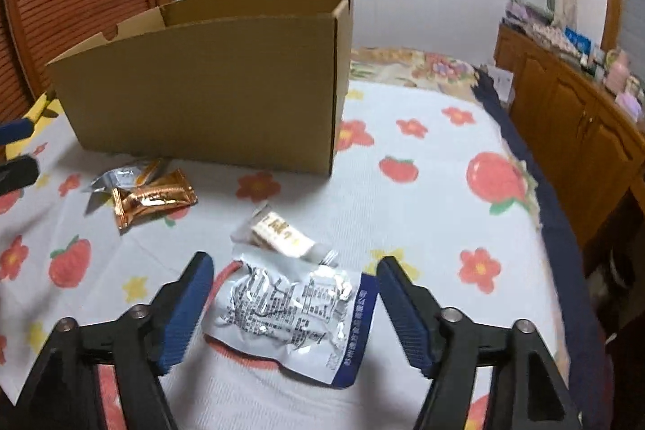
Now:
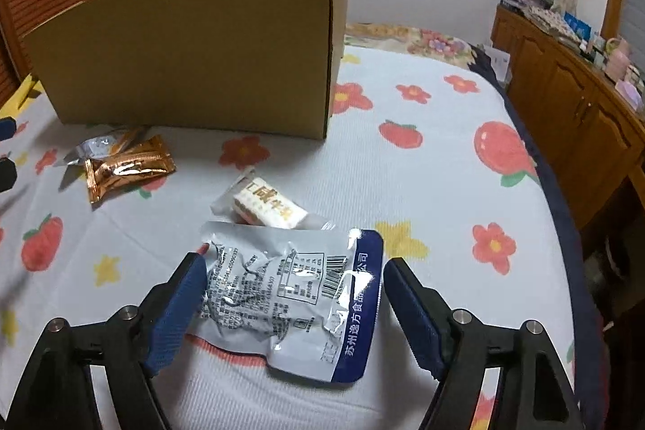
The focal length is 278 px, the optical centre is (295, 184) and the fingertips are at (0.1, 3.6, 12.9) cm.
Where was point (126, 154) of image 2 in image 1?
[151, 186]
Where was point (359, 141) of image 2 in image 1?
[360, 176]
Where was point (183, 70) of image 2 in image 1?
[202, 112]
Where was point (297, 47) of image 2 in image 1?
[305, 97]
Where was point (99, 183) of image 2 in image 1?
[127, 211]
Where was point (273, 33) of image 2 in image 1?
[283, 84]
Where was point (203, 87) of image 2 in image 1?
[221, 127]
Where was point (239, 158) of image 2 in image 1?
[254, 192]
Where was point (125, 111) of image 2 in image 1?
[145, 142]
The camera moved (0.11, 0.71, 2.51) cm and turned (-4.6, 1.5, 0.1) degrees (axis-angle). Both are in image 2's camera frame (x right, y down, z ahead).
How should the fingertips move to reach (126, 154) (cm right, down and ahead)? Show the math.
Same point in image 1: (151, 186)
Lens distortion: too large to triangulate
Depth by eye ≈ 16.7 cm
Right of the camera ≈ -11.8 cm
Down from the camera ≈ -2.1 cm
From the fingertips = (right, down, depth) − fingertips = (-11.8, -2.1, 16.7) − (0.1, 3.6, 12.9) = (-11.9, -5.7, 3.8) cm
Between the fingers? no
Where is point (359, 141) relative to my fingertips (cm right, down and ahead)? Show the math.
Same point in image 1: (360, 176)
Lens distortion: too large to triangulate
Depth by eye ≈ 19.1 cm
Right of the camera = (x − centre x) × depth ÷ focal length = (359 − 295) × 19.1 ÷ 278 = 4.4 cm
Down from the camera = (y − centre y) × depth ÷ focal length = (141 − 184) × 19.1 ÷ 278 = -3.0 cm
From the fingertips = (right, down, depth) − fingertips = (4.4, -3.0, 19.1) − (0.1, 3.6, 12.9) = (4.3, -6.6, 6.2) cm
Between the fingers? no
